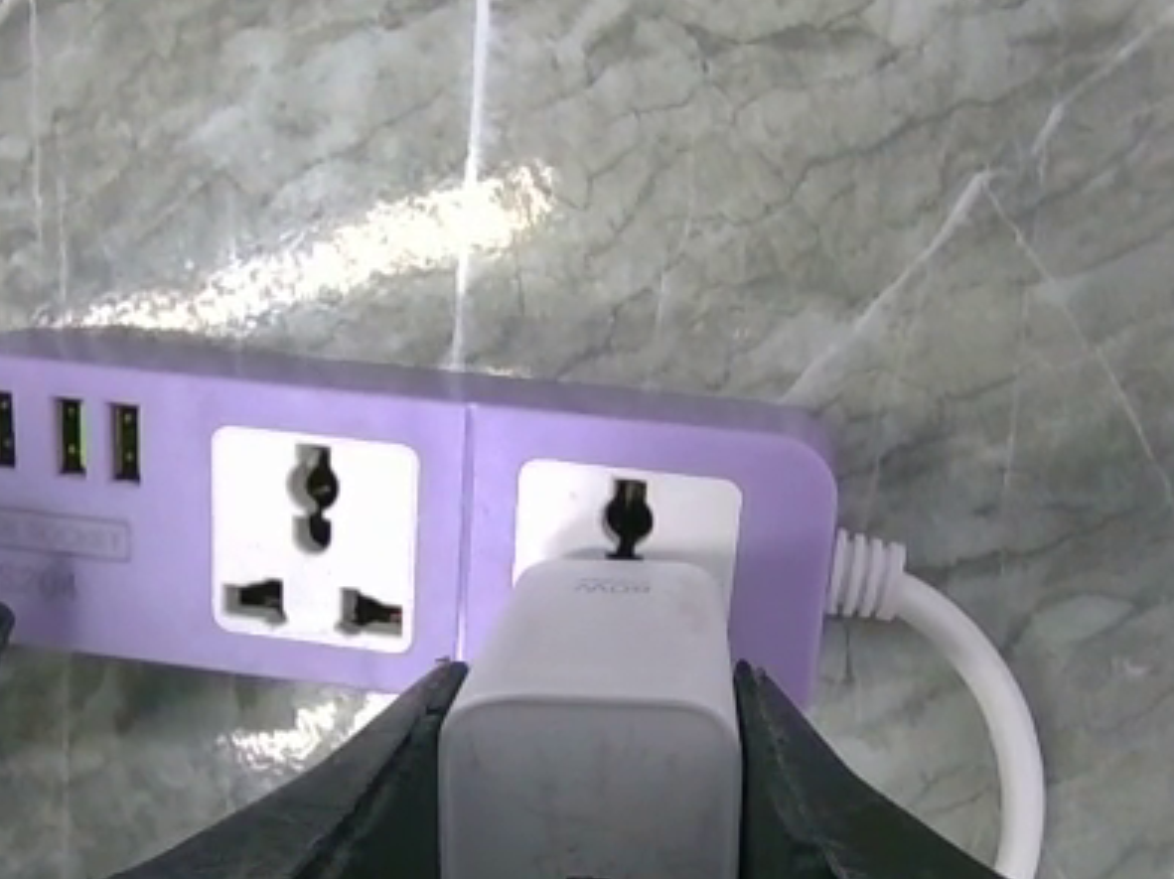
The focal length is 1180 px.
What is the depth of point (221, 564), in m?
0.19
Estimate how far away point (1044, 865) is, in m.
0.21
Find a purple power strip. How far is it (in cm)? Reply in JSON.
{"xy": [90, 534], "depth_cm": 19.0}
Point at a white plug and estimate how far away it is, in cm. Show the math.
Location: (588, 743)
Edge pixels: (442, 852), (737, 852)
Apparent size = 737 − 442 = 295 px
Actual size ≈ 3.0 cm
Distance from the camera = focal length × actual size ÷ apparent size = 1180 × 3.0 ÷ 295 = 12.0 cm
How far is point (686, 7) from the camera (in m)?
0.19
